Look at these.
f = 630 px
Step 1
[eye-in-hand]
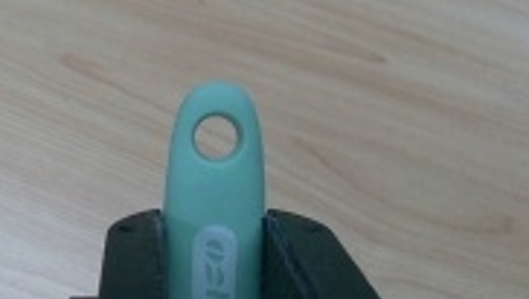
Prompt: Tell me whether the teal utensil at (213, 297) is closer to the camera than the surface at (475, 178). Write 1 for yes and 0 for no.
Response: 1

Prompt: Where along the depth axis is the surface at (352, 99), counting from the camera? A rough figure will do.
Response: 305 mm

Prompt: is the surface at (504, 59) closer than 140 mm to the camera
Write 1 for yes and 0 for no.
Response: 0

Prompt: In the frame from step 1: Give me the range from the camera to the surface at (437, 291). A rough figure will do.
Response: 267 mm

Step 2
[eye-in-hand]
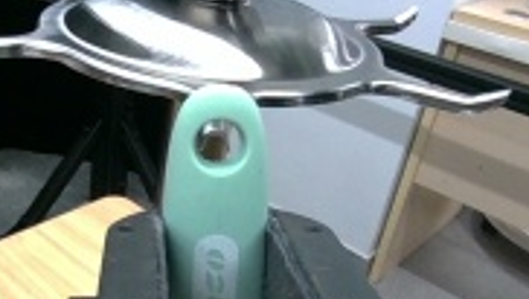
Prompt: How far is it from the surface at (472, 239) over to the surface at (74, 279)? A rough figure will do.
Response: 1686 mm

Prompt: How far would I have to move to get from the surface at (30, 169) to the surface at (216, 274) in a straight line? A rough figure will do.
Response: 2172 mm

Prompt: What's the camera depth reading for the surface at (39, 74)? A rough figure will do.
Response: 2020 mm

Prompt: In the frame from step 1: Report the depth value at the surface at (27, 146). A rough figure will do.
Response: 273 mm

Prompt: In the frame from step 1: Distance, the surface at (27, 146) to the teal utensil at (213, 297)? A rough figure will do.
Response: 201 mm

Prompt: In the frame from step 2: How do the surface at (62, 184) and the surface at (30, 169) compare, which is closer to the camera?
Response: the surface at (62, 184)

